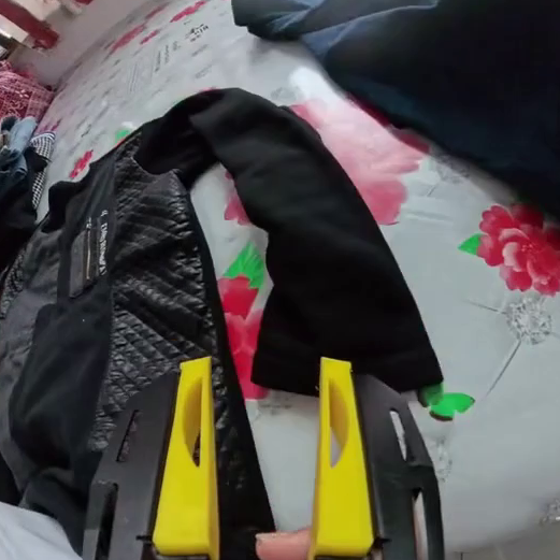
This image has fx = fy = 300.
please estimate depth for the point at (180, 353)
Answer in cm. Approximately 26.4 cm.
How much further from the camera does the point at (27, 242) appear to be than the point at (73, 376)? Answer in cm. Approximately 25.4 cm.
Estimate how far from the lens the point at (149, 280) is. Answer in cm. Approximately 30.9 cm.
What's the z-distance of the point at (300, 324) from the camera? Answer in cm. Approximately 23.5 cm.
In this picture, how far from the camera is the point at (467, 197)? Answer in cm. Approximately 23.9 cm.
Checking: how far is the point at (386, 290) from my camera right now? Answer in cm. Approximately 21.4 cm.
